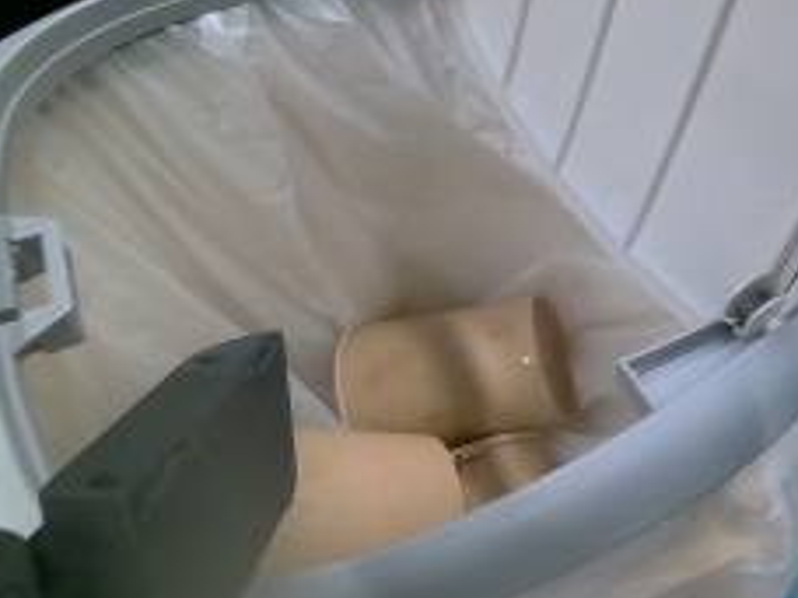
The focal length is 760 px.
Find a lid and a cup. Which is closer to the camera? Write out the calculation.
Lid: at (747, 54), depth ≈ 13.3 cm
Cup: at (456, 375), depth ≈ 29.7 cm
Depths: 13.3 < 29.7
Closer: lid
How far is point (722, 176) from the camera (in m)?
0.145
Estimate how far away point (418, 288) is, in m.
0.324
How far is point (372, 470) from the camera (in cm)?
24.1
